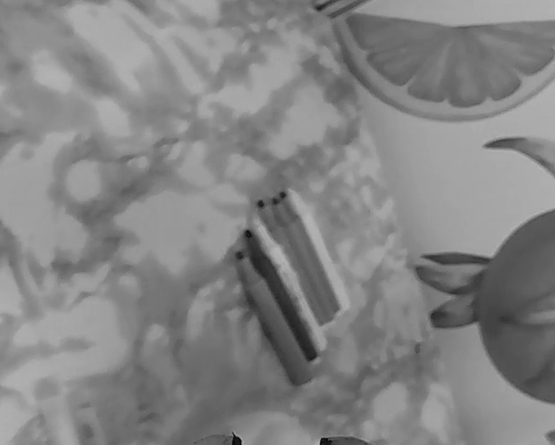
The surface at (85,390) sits 290 millimeters from the camera.
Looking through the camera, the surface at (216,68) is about 490 millimeters away.
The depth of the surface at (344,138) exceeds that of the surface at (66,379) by 383 millimeters.
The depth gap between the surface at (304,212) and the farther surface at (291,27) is 134 millimeters.
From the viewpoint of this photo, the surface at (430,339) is 702 millimeters away.
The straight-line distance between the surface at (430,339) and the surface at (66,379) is 521 millimeters.
